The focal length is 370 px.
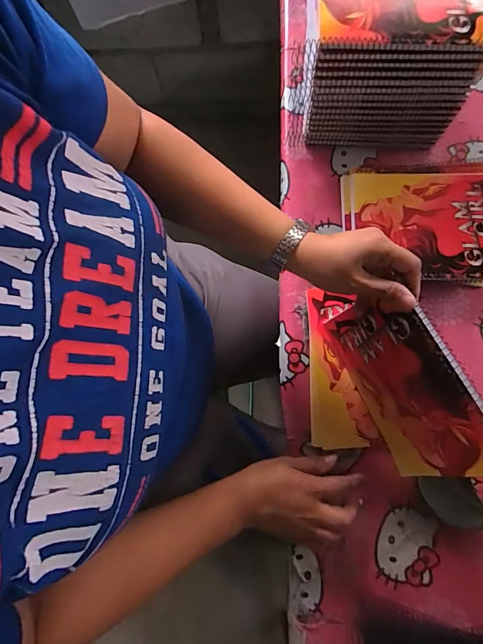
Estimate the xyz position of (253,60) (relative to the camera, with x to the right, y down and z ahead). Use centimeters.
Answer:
(3.9, -84.3, 110.9)

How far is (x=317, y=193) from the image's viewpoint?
52.5 cm

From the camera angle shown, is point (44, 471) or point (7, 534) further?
point (44, 471)

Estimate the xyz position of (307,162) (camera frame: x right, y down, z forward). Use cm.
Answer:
(10.1, -24.3, 53.4)

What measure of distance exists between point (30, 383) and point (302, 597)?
413 mm

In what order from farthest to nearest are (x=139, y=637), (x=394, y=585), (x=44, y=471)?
(x=139, y=637)
(x=394, y=585)
(x=44, y=471)

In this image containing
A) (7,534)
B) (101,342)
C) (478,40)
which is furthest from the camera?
(478,40)

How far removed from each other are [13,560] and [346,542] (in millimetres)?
377

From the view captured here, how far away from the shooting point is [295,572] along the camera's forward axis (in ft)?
1.50

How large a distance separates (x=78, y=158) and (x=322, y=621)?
1.728 feet

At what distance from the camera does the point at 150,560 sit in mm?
378

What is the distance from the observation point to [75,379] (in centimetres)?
22.8

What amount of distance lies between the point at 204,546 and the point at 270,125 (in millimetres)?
1129

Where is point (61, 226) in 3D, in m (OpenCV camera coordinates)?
(-0.106, -0.058, 0.219)

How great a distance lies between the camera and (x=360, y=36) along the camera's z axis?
14.59 inches

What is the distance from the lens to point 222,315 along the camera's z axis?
547 millimetres

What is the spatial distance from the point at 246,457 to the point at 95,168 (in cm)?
38.3

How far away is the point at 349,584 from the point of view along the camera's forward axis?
0.45 meters

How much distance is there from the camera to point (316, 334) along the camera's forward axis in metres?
0.48

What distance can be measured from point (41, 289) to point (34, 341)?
0.03 metres

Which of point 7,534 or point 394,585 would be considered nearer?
point 7,534

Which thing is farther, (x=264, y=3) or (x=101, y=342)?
(x=264, y=3)

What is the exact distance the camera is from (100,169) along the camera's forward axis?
0.25 m
